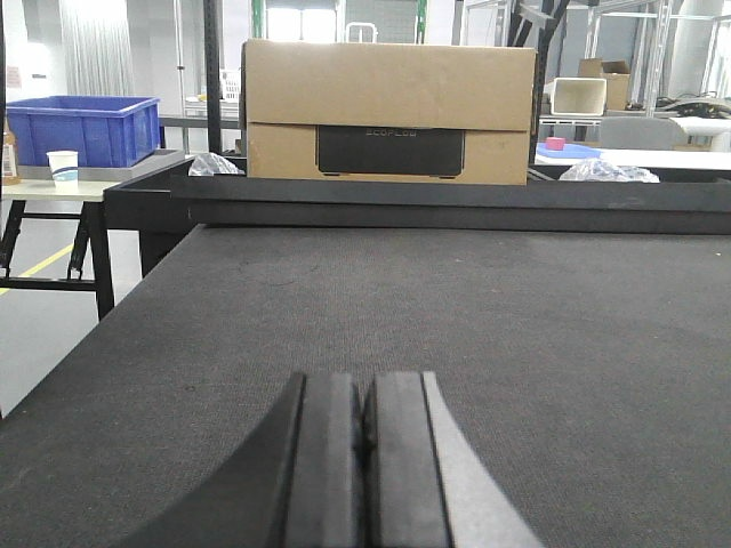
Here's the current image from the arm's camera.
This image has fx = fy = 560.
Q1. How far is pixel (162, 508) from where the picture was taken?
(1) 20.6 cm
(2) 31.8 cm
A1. 2

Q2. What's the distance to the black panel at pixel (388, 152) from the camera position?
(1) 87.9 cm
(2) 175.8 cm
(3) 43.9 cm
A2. 1

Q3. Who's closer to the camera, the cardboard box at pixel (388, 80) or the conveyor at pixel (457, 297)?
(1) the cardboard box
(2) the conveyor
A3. 2

